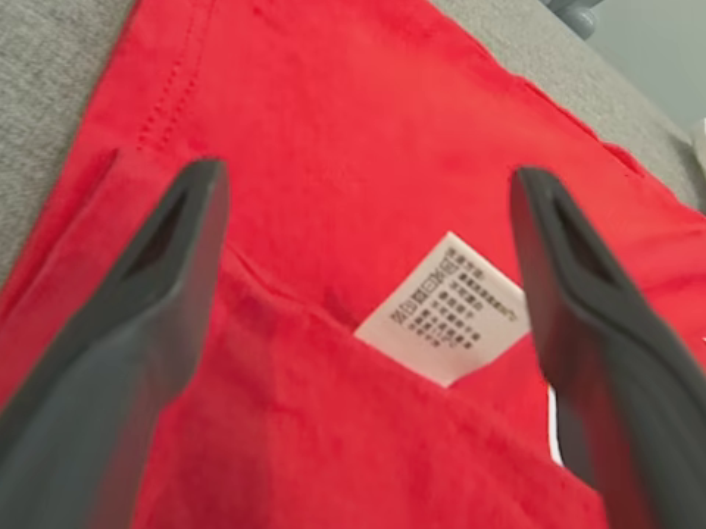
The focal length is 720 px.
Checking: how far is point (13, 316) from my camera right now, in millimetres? 119
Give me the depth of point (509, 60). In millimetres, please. 257
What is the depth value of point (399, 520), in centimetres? 15.1
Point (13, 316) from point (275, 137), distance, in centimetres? 7.3
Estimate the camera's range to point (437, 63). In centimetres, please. 22.0
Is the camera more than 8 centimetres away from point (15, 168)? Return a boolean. True
